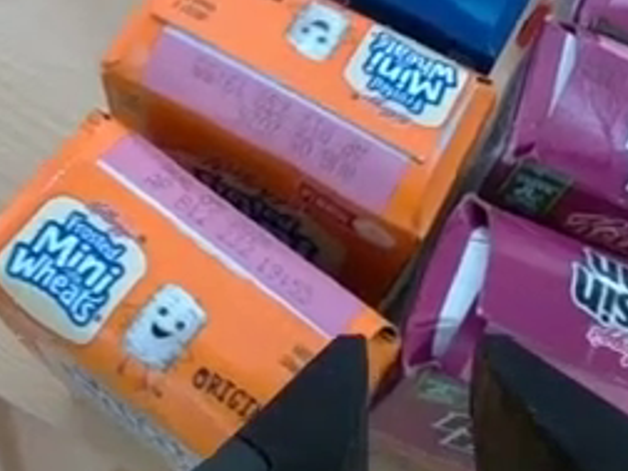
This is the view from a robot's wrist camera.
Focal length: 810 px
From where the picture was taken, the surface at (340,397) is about 8.4 cm away.
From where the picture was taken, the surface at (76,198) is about 14.6 cm away.
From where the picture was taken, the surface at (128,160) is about 15.1 cm away.
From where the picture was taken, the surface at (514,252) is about 15.1 cm away.
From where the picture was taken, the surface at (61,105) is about 28.9 cm away.
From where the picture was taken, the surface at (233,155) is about 16.5 cm away.
